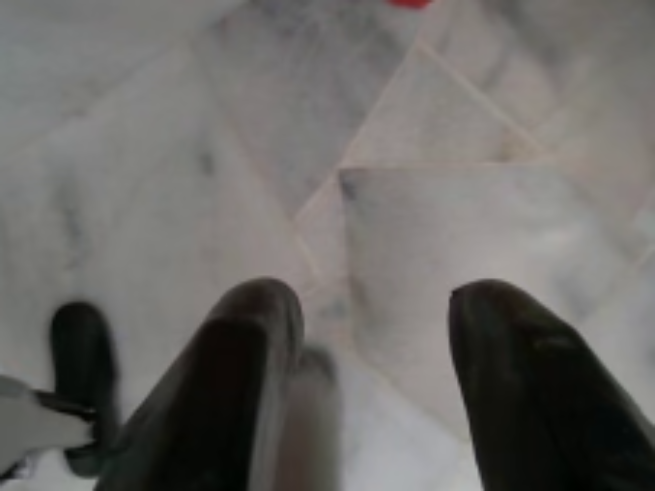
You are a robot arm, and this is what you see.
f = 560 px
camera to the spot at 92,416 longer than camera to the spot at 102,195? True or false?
false
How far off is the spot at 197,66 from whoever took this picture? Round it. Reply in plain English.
The distance between the camera and the spot at 197,66 comes out to 24 in.
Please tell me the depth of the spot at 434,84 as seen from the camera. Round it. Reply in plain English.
Looking through the camera, the spot at 434,84 is about 25 in away.
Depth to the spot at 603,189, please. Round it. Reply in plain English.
Seen from the camera, the spot at 603,189 lies at a depth of 25 in.
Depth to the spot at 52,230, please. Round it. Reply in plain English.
From the viewpoint of this photo, the spot at 52,230 is 24 in away.
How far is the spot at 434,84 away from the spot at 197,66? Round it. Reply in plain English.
The segment joining the spot at 434,84 and the spot at 197,66 has a length of 10 in.
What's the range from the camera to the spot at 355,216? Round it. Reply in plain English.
The camera is separated from the spot at 355,216 by 24 in.
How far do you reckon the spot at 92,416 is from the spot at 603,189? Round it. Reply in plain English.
distance from the spot at 92,416 to the spot at 603,189 is roughly 23 in
